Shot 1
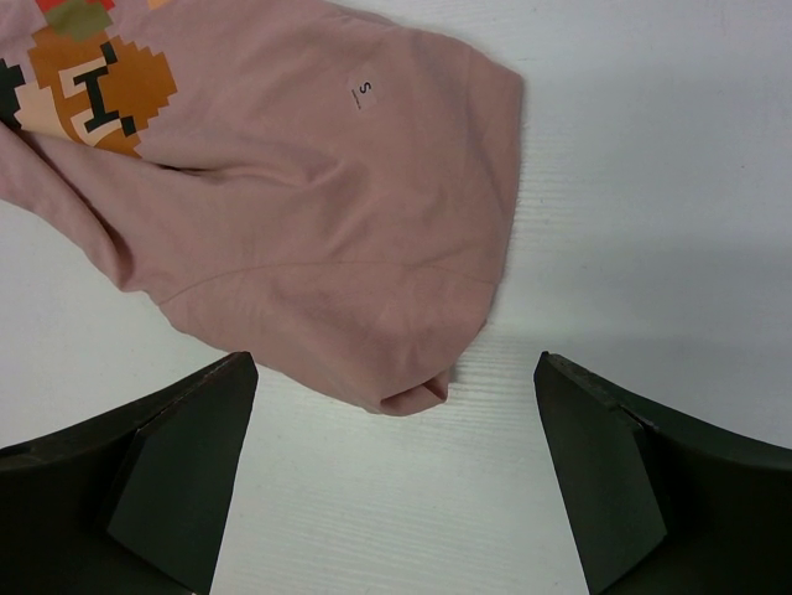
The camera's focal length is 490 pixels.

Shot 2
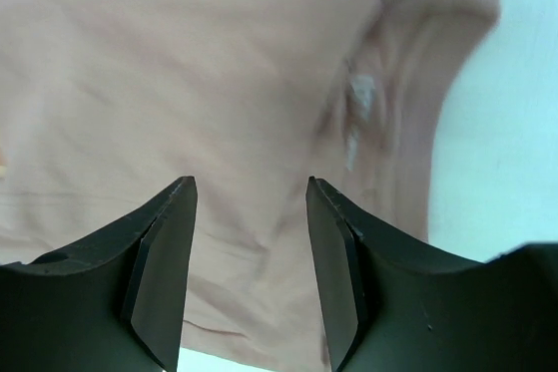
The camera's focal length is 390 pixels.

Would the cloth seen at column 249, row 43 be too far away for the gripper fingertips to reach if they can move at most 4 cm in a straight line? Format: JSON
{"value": true}
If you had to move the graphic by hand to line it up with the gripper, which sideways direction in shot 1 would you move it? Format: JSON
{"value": "right"}
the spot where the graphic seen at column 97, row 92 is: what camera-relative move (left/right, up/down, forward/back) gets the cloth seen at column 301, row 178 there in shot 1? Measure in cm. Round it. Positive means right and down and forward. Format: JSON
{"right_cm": -12, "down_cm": -5, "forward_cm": 0}
